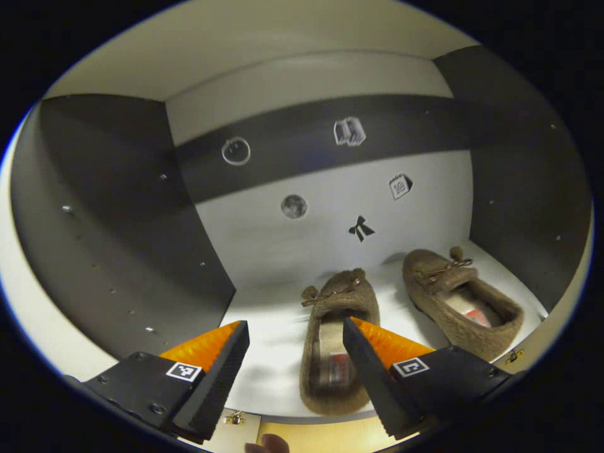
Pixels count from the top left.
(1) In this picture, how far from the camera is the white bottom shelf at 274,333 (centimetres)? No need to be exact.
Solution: Approximately 25 cm.
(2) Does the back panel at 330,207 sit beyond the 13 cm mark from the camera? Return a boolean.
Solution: true
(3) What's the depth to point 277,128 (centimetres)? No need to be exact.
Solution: 24 cm.
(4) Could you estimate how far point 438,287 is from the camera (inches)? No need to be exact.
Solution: It's 7 in away.
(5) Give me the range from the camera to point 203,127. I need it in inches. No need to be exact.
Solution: About 9 in.
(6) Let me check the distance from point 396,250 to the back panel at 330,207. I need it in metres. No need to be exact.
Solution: About 0.15 m, straight-line.
